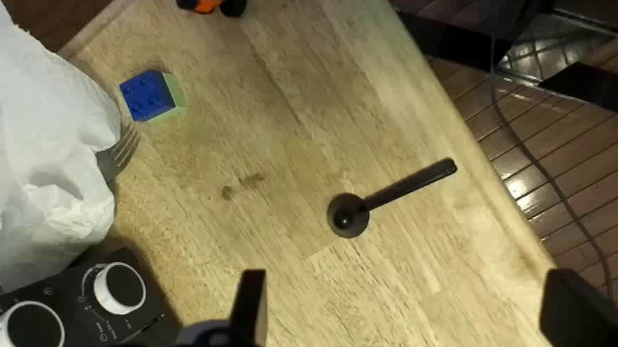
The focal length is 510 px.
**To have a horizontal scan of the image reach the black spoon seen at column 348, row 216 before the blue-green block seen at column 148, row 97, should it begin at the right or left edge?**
Right.

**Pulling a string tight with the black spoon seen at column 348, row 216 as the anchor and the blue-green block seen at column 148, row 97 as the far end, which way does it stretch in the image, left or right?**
Left.

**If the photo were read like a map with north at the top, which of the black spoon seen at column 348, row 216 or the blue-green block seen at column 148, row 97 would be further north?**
The blue-green block.

